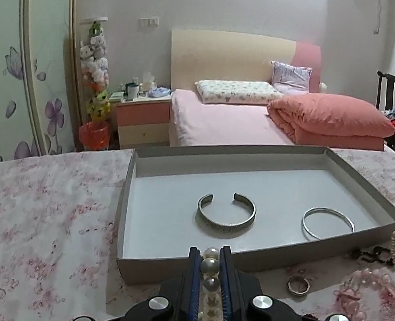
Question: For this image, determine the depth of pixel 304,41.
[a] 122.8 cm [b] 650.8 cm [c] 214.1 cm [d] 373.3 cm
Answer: c

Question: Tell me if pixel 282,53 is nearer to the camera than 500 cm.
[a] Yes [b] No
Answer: a

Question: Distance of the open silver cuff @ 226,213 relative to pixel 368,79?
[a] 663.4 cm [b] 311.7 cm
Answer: b

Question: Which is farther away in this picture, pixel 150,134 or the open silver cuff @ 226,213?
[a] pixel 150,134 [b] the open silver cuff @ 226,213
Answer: a

